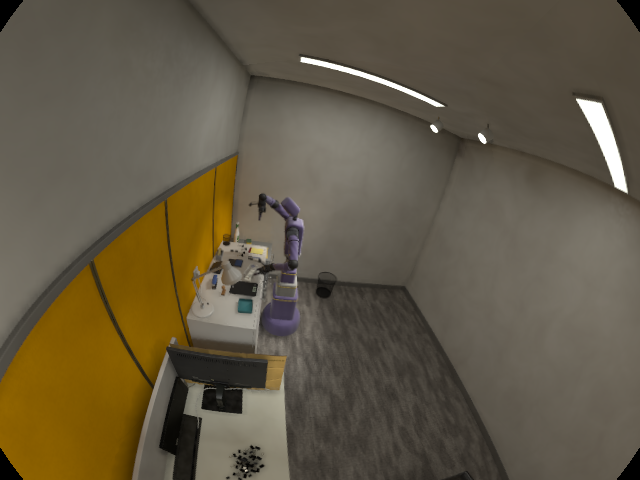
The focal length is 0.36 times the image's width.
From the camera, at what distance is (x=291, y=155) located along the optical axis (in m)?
2.50

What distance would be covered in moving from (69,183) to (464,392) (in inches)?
132.57

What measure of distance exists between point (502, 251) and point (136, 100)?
9.657 feet

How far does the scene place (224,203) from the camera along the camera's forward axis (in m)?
2.21

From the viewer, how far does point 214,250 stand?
2.06 meters

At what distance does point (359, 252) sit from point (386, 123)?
177.5 centimetres

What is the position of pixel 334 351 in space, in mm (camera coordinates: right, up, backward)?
(159, -1223, -2317)

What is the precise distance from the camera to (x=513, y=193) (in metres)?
1.76

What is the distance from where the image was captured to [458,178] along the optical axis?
8.690ft

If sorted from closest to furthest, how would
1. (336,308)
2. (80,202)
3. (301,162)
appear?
(80,202)
(301,162)
(336,308)

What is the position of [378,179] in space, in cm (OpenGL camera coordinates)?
(73.3, 75.8, -275.2)

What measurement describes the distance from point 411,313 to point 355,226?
5.173 feet

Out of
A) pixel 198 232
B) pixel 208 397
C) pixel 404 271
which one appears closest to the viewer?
pixel 208 397

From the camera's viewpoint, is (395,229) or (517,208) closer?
(517,208)

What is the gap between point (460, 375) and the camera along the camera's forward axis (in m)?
2.04

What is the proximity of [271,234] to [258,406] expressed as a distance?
2.19 meters

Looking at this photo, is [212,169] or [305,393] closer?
[212,169]

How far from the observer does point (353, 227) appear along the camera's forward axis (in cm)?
302.6

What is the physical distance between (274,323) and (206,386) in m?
1.29

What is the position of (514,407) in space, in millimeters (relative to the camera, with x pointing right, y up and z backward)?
(1846, -1590, -1190)

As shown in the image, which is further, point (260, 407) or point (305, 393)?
point (305, 393)

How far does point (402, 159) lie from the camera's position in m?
2.66

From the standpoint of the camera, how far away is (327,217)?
2914 mm
